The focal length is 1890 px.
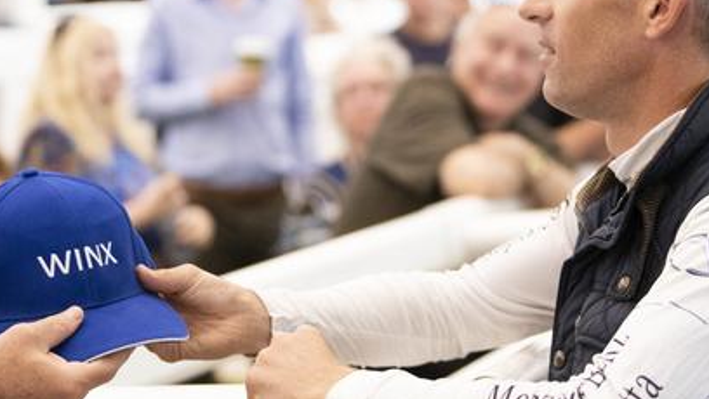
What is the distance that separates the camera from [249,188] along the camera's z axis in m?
6.76

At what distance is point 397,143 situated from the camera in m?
4.71

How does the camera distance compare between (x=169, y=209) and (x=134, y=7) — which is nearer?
(x=169, y=209)

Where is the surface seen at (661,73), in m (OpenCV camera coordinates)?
(0.36, -0.15, 2.22)

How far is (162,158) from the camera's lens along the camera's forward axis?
22.7ft

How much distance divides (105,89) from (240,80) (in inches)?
18.5

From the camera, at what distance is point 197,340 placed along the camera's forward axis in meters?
2.41

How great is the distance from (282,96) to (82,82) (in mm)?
990

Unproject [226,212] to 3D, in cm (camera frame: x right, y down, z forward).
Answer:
(-45, 5, 668)

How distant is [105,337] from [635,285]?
1.94 ft

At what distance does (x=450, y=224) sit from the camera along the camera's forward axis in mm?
3868

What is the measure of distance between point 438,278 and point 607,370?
0.71 m

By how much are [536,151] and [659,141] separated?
101 inches

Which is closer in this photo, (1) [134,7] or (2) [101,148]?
(2) [101,148]

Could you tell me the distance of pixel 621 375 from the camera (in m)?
1.90

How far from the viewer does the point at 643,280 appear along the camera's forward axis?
2.13 m

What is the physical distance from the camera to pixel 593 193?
2.38 meters

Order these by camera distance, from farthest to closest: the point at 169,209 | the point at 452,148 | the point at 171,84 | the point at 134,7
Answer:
the point at 134,7 > the point at 171,84 > the point at 169,209 > the point at 452,148

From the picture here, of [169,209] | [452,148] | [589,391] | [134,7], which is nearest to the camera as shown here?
[589,391]

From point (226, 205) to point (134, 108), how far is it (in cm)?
57

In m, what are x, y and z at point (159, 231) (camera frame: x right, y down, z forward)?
(-0.61, 0.10, 5.89)

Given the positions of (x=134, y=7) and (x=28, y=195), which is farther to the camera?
(x=134, y=7)

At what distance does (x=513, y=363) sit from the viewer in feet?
7.92
